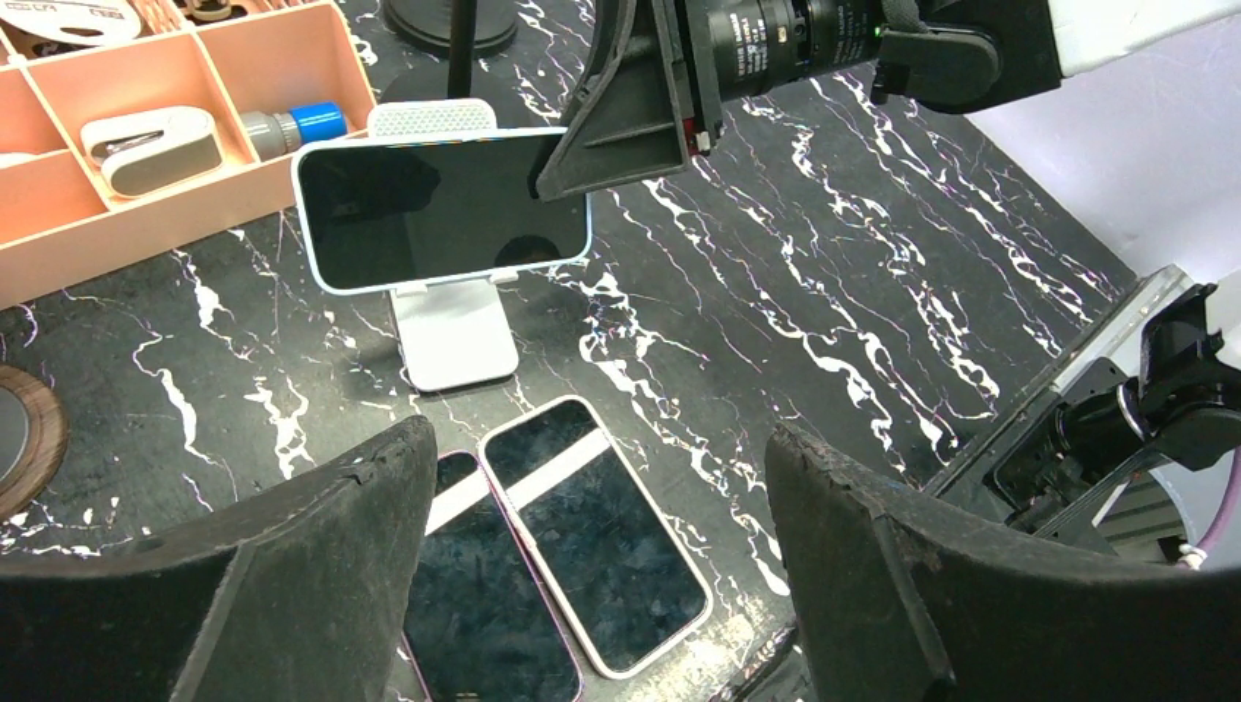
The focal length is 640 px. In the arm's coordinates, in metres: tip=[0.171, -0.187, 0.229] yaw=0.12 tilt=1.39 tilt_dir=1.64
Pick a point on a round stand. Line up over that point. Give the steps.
Round stand: pixel (32, 416)
Where the gripper would land: (500, 582)
Gap right in the image ~ -0.239 m
Gap up in the image ~ 0.068 m
Image right, in the arm's axes = (cos(yaw), sin(yaw)) = (cos(0.12), sin(0.12)) = (0.993, 0.120)
Image up, in the arm's axes = (-sin(yaw), cos(yaw)) = (-0.120, 0.993)
Move = gap right * image right + gap up * image up = -0.239 * (0.993, 0.120) + 0.068 * (-0.120, 0.993) = (-0.245, 0.039) m
Target = tip + move = (0.171, -0.187) + (-0.245, 0.039) = (-0.074, -0.148) m
Distance to move = sqrt((-0.245)**2 + 0.039**2) = 0.248 m
Lined up already (within 0.02 m)? 0.248 >= 0.02, so no
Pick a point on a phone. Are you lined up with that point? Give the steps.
Phone: pixel (622, 578)
Where the gripper would land: (500, 582)
Gap right in the image ~ 0.065 m
Gap up in the image ~ 0.004 m
Image right, in the arm's axes = (cos(yaw), sin(yaw)) = (cos(0.12), sin(0.12)) = (0.993, 0.120)
Image up, in the arm's axes = (-sin(yaw), cos(yaw)) = (-0.120, 0.993)
Move = gap right * image right + gap up * image up = 0.065 * (0.993, 0.120) + 0.004 * (-0.120, 0.993) = (0.064, 0.012) m
Target = tip + move = (0.171, -0.187) + (0.064, 0.012) = (0.235, -0.175) m
Distance to move = sqrt(0.064**2 + 0.012**2) = 0.065 m
Lined up (within 0.02 m)? 0.065 >= 0.02, so no
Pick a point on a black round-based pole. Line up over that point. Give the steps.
Black round-based pole: pixel (454, 44)
Where the gripper would land: (500, 582)
Gap right in the image ~ -0.065 m
Gap up in the image ~ 0.326 m
Image right, in the arm's axes = (cos(yaw), sin(yaw)) = (cos(0.12), sin(0.12)) = (0.993, 0.120)
Image up, in the arm's axes = (-sin(yaw), cos(yaw)) = (-0.120, 0.993)
Move = gap right * image right + gap up * image up = -0.065 * (0.993, 0.120) + 0.326 * (-0.120, 0.993) = (-0.104, 0.316) m
Target = tip + move = (0.171, -0.187) + (-0.104, 0.316) = (0.067, 0.129) m
Distance to move = sqrt((-0.104)**2 + 0.316**2) = 0.333 m
Lined up already (within 0.02 m)? 0.333 >= 0.02, so no
